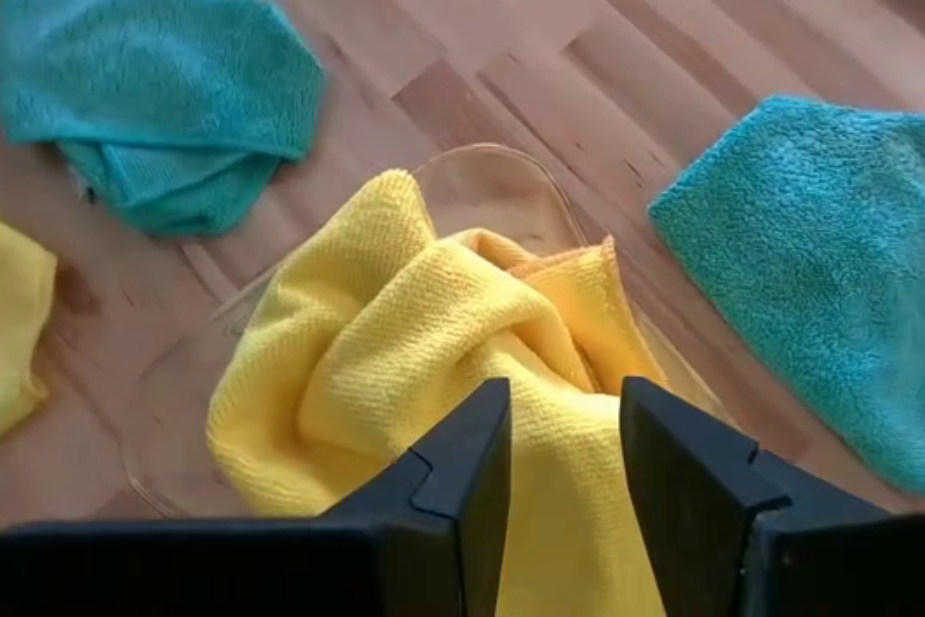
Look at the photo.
Would the yellow cloth at column 4, row 269 appear on the left or right if this photo were shown unmirrored?

Left

Which edge of the photo, left or right, is the yellow cloth at column 4, row 269 farther from?

Right

Would taping a card over the right half of the image leave the teal towel at column 162, row 79 mostly uncovered?

Yes

